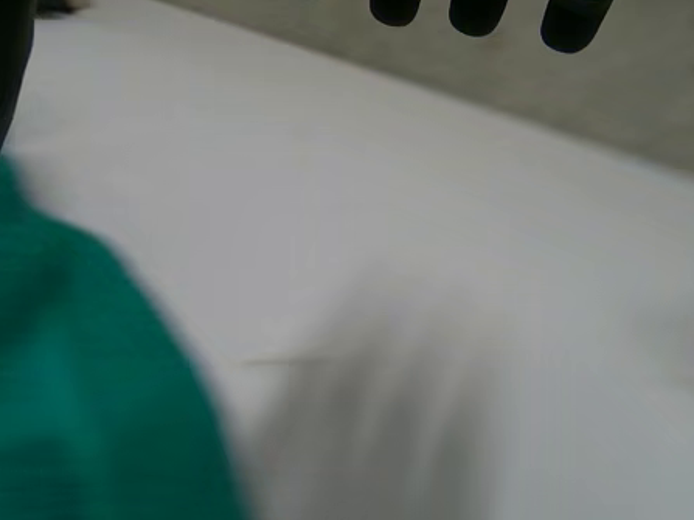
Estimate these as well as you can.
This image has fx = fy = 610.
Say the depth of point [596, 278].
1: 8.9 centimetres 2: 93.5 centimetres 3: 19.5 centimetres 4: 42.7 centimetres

4

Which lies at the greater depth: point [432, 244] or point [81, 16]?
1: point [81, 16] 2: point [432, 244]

1

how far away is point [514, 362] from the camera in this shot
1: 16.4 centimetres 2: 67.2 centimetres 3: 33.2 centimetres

3

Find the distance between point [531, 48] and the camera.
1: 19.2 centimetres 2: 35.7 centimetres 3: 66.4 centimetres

3

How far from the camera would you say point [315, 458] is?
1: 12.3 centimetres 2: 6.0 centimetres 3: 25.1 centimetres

3

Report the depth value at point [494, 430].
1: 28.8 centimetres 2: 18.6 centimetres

1

